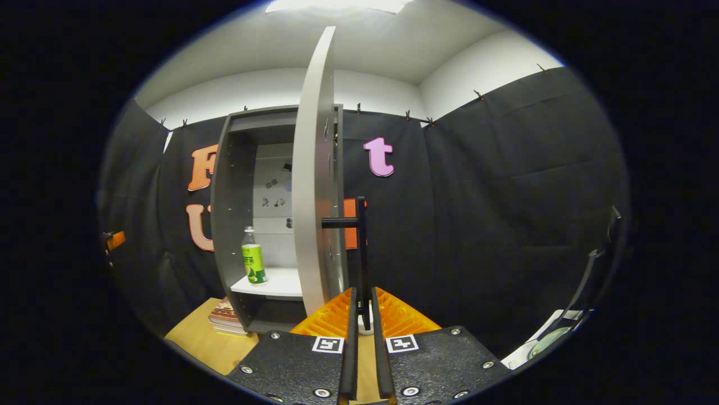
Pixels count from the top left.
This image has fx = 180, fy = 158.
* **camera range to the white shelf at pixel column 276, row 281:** 20.7 in
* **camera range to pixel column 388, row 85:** 73.6 in
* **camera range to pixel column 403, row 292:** 39.4 in
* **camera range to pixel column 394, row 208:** 42.0 in
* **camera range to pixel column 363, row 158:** 41.3 in
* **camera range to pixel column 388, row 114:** 46.7 in
